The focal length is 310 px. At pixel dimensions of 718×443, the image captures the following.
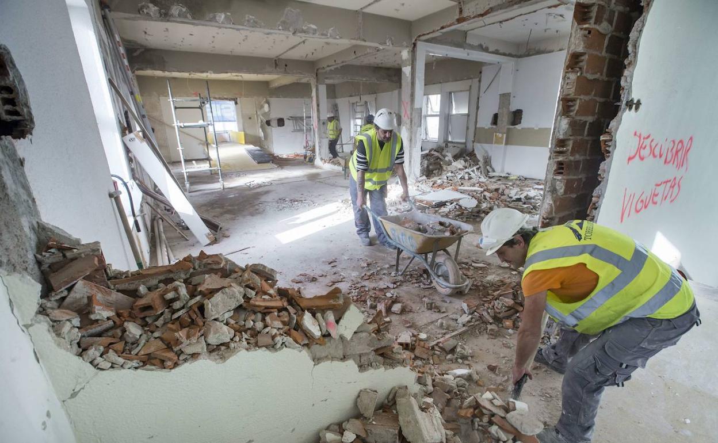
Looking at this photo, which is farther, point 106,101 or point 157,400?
point 106,101

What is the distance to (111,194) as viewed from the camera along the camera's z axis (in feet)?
8.39

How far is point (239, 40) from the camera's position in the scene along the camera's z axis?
7.93 metres

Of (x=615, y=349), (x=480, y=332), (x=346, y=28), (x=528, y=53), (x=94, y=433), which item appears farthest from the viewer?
(x=528, y=53)

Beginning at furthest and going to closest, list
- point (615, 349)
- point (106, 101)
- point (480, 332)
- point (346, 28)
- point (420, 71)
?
point (420, 71), point (346, 28), point (106, 101), point (480, 332), point (615, 349)

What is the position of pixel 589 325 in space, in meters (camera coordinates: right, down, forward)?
(1.40, 0.63, 1.90)

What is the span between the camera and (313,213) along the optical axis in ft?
21.8

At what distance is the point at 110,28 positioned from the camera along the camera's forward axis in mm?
5340

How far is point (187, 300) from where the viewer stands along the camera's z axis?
1383 mm

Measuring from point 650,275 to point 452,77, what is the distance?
1085 centimetres

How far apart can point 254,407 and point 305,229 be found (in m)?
4.32

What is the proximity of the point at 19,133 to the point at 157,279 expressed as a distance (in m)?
0.73

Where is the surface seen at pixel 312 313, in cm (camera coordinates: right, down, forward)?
(-24, 47, 159)

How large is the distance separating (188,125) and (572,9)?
28.3 ft

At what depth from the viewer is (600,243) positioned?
166cm

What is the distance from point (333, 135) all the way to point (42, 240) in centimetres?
1180

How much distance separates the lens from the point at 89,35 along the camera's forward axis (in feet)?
11.7

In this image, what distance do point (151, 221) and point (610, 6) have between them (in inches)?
259

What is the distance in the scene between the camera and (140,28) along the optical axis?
667 cm

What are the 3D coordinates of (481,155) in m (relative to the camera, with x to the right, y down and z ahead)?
(4.12, -2.24, 10.55)

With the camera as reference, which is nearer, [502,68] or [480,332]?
[480,332]

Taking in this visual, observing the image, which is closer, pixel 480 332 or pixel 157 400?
pixel 157 400

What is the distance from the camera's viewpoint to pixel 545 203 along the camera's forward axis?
110 inches
